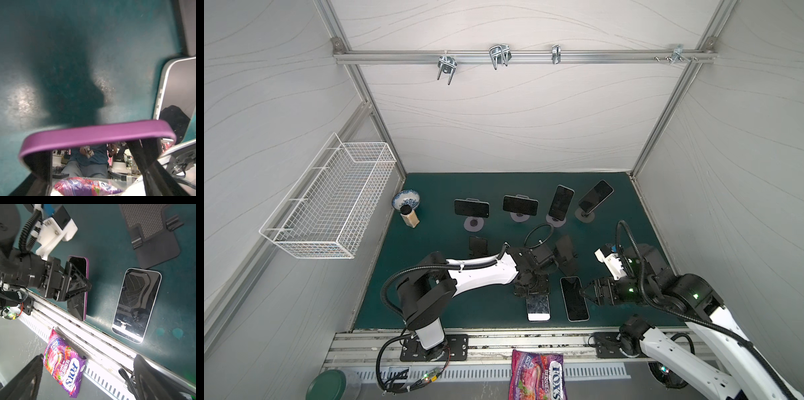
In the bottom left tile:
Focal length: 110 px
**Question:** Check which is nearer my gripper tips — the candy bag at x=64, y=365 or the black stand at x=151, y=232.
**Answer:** black stand

